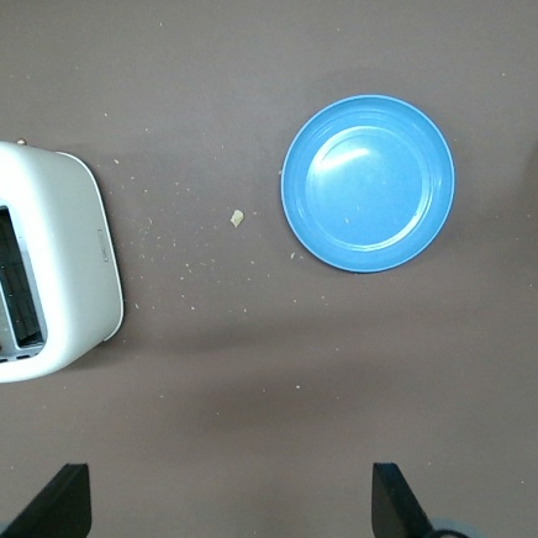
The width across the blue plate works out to 20cm.
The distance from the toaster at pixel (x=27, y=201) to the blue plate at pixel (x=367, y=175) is 36cm.
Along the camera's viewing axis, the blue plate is 56cm out.
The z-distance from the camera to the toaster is 42cm.
